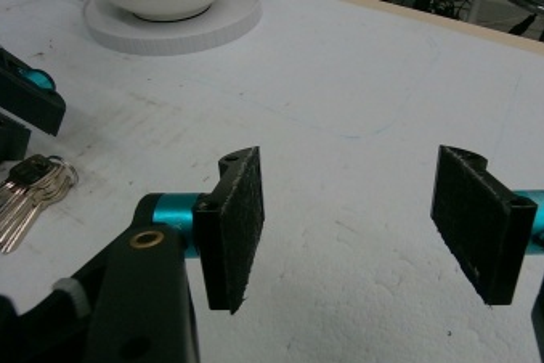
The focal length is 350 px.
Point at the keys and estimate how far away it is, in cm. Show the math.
Pixel: (21, 199)
Opposite edges: (5, 181), (39, 212)
Size in pixels = √((39 - 5)² + (212 - 181)²) = 46 px
Actual size ≈ 2.5 cm
Depth = focal length · actual size / size in pixels = 350 · 2.5 / 46 = 19.0 cm
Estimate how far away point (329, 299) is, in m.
0.161
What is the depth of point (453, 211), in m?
0.103
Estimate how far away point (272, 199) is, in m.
0.199
